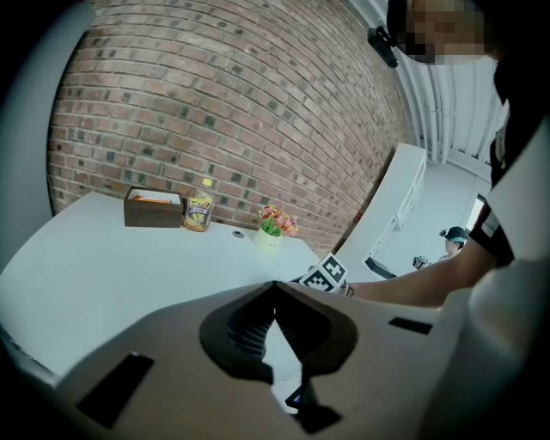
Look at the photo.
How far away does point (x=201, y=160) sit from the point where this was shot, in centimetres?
45.9 centimetres
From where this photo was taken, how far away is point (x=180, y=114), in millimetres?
336 millimetres
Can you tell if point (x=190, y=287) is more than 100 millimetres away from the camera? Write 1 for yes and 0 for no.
1
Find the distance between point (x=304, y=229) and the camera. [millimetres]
928 millimetres
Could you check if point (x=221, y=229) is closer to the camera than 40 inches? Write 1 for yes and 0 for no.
1
